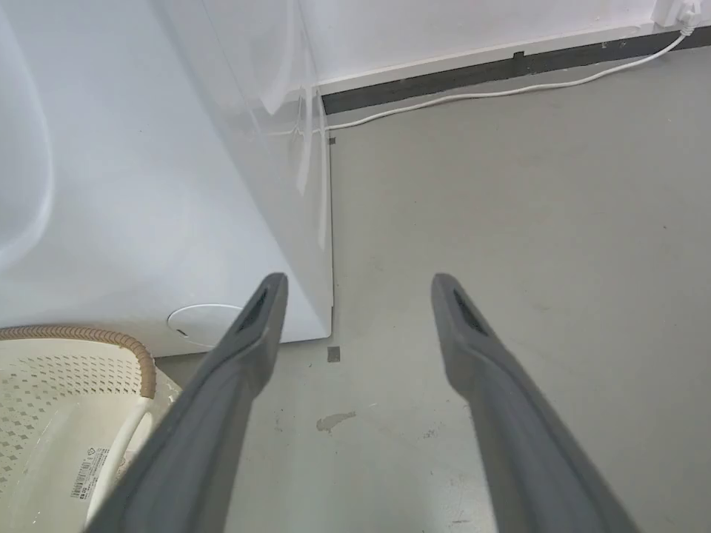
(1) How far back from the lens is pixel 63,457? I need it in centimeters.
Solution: It's roughly 43.1 centimeters from the lens.
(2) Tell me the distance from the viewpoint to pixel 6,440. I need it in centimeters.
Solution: Around 42.0 centimeters.
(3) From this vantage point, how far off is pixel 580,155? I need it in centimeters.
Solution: 58.5 centimeters or so.
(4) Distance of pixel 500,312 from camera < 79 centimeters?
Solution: Yes
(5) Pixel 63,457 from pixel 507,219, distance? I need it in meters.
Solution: ~0.674 meters
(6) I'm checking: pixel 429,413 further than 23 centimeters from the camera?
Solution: Yes
